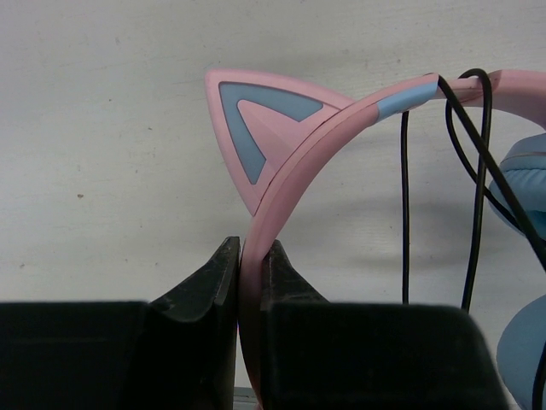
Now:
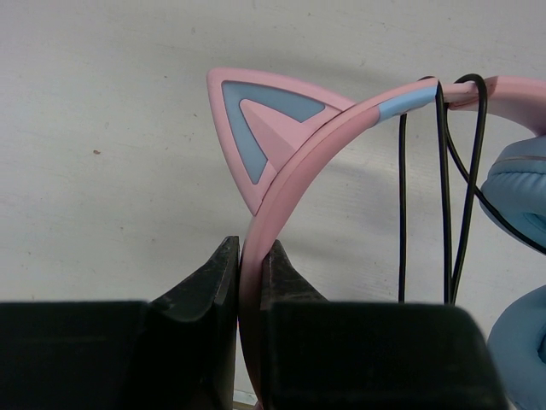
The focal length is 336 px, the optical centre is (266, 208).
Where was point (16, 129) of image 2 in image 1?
[12, 197]
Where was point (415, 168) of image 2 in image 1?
hidden
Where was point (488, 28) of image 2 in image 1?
out of view
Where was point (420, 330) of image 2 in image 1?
on the gripper
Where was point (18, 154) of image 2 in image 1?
[22, 218]
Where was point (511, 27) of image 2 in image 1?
out of view
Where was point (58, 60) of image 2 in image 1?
[18, 121]
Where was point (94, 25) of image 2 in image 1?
[33, 74]
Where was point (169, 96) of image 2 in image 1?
[120, 118]
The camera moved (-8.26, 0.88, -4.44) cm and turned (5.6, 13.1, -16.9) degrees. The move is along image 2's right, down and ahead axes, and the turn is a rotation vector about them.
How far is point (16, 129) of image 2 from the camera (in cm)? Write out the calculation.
Match in image 1: (12, 197)
Lens distortion: small
Without the rotation = (12, 197) rotated by (-5.6, -13.1, 16.9) degrees = (-118, 128)
Disparity in x = -118 - 16 = -134 px
Pixels from centre = -118 - 266 = -384 px
Depth = (focal length * move right - pixels from centre * move ahead) / disparity = (336 * (-8.26) - (-384) * (-4.44)) / (-134) = (-2775.36 - 1704.96) / (-134) = -4480.32 / (-134) = 33.4 cm
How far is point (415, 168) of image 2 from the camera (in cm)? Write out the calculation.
Match in image 1: hidden, so can't triangulate
Estimated depth: about 32.9 cm
